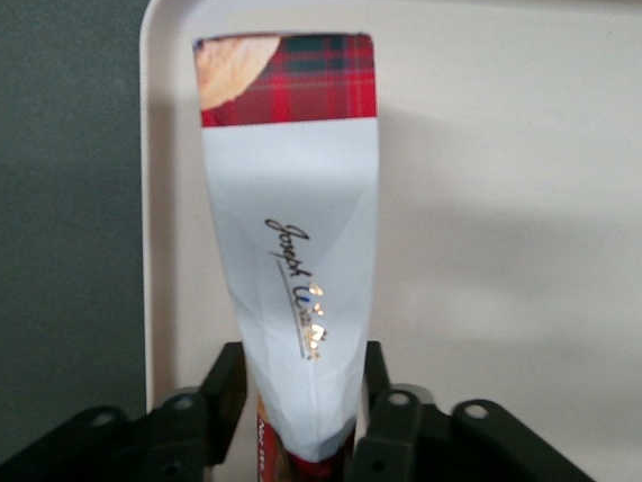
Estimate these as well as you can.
how much distance between gripper fingers and the red cookie box at (295, 224)
I need it in millimeters. Tell me briefly. -> 84mm.
how much distance between gripper fingers and the tray at (530, 167)
I need it in millimeters. Tell me briefly. -> 123mm.
